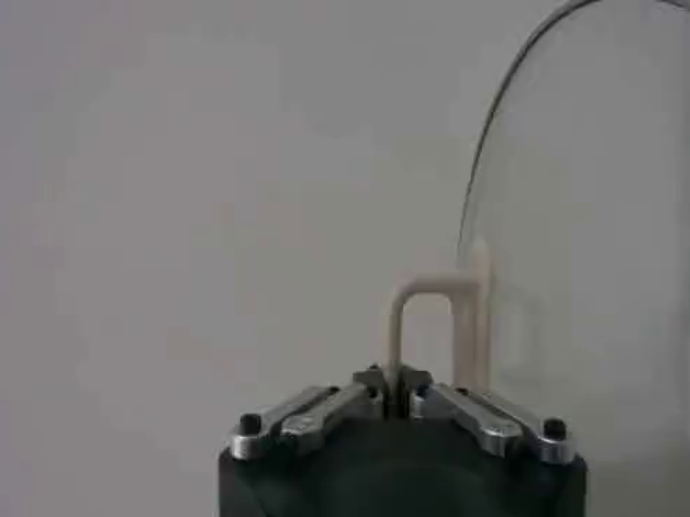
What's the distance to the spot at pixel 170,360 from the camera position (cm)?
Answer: That's 61.2 cm.
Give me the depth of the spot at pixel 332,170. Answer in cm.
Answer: 54.8 cm from the camera.
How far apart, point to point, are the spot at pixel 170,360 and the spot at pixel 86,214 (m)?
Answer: ~0.213 m
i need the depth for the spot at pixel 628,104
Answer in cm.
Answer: The depth is 50.2 cm.
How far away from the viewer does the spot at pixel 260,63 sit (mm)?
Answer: The depth is 539 mm.
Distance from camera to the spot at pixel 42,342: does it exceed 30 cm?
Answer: Yes.
